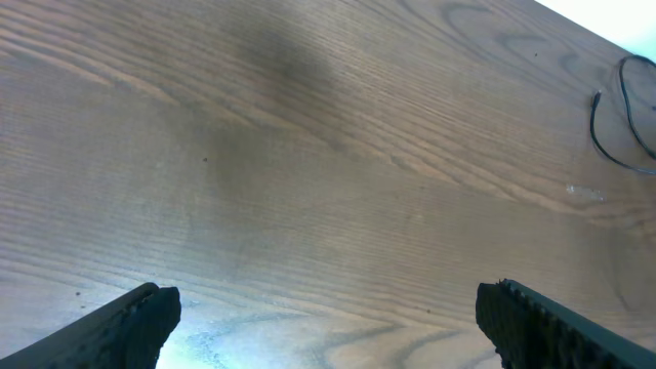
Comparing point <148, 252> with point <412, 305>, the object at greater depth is point <412, 305>.
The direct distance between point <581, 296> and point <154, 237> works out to 22.3 inches.
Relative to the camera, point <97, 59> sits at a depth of 12.1 inches.
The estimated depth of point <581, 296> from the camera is 18.9 inches.
